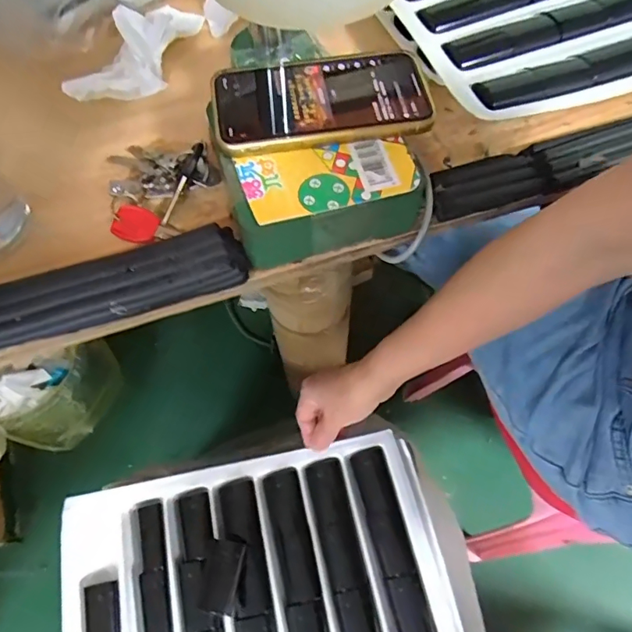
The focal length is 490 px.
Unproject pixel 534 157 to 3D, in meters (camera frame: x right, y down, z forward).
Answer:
(0.167, -0.121, 0.372)

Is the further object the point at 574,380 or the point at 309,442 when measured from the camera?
the point at 309,442

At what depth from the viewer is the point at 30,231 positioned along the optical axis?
1.184 feet

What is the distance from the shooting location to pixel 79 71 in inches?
17.84

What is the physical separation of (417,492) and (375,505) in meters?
0.04

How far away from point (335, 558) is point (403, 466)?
0.357ft

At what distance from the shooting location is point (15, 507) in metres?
0.94

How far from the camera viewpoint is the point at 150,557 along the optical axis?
0.45 metres

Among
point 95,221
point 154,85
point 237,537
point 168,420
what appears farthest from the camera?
point 168,420

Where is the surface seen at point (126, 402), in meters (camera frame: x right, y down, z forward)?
(-0.389, 0.177, 1.003)

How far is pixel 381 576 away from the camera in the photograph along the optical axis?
455 millimetres

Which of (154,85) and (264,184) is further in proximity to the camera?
(154,85)

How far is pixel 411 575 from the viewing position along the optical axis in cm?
45.6

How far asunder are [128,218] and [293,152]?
132 mm

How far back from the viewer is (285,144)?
326 millimetres

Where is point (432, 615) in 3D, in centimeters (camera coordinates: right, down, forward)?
(10.6, 27.1, 44.2)

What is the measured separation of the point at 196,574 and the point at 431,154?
42.2 centimetres

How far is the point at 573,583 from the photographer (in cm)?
87.4

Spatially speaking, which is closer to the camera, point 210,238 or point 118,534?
point 210,238

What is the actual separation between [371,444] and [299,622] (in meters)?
0.17

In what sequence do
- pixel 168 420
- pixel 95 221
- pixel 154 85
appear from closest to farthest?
pixel 95 221 < pixel 154 85 < pixel 168 420

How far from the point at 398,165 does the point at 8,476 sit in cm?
100.9

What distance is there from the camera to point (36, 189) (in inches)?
14.82
